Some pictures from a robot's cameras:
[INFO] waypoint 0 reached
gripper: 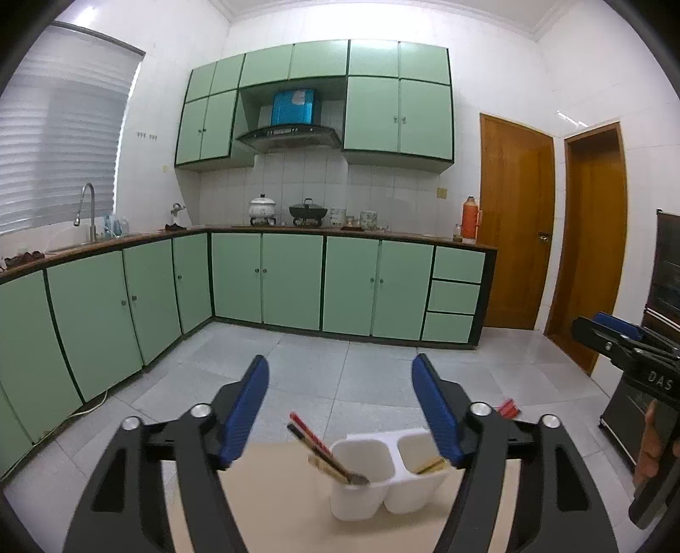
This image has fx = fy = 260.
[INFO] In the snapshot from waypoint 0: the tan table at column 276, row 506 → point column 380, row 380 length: 1.24 meters
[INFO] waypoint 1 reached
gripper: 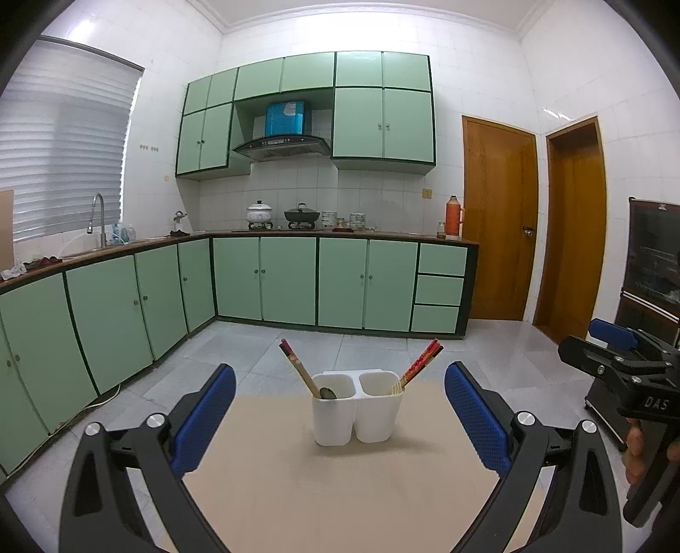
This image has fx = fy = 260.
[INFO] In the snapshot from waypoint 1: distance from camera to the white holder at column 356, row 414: 0.40 meters
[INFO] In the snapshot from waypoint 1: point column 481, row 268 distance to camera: 2.28 meters
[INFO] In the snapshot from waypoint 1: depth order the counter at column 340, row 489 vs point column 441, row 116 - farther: point column 441, row 116
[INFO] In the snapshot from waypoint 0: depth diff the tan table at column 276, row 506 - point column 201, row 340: -1.44 meters
